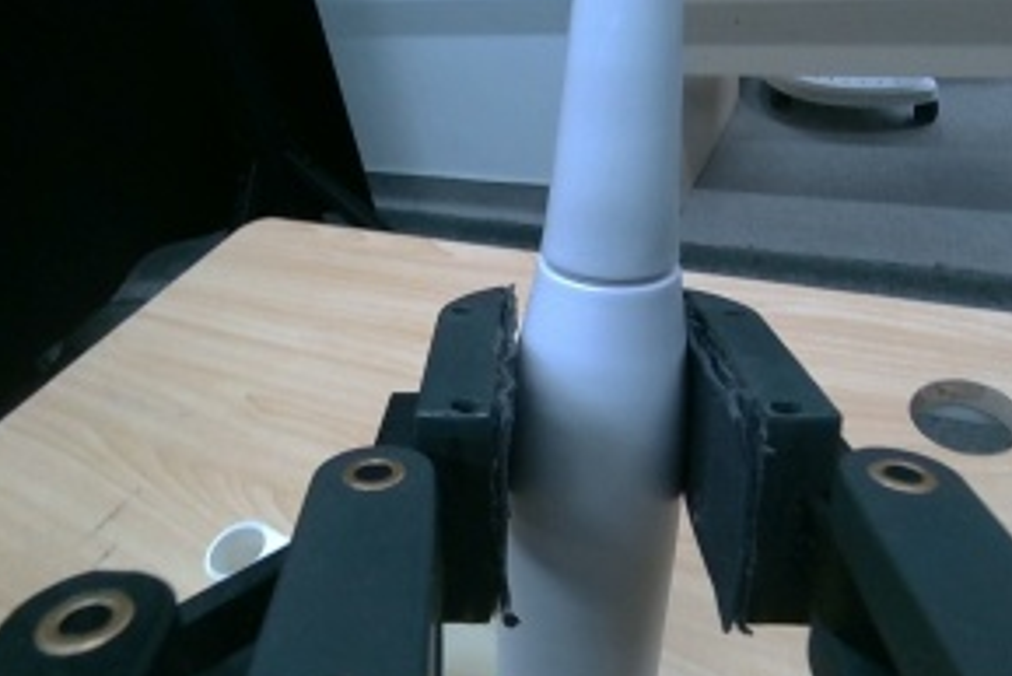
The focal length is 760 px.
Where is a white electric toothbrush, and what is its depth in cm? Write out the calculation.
Position in the image: (593, 471)
Edges: (530, 300), (680, 311)
Apparent span = sqrt((680 - 530)**2 + (311 - 300)**2) = 150 px
Physical span ~ 1.8 cm
Depth = focal length * physical span / apparent span = 760 * 1.8 / 150 = 9.1 cm
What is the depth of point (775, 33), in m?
1.232
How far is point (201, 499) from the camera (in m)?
0.408
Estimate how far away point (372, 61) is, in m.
1.617
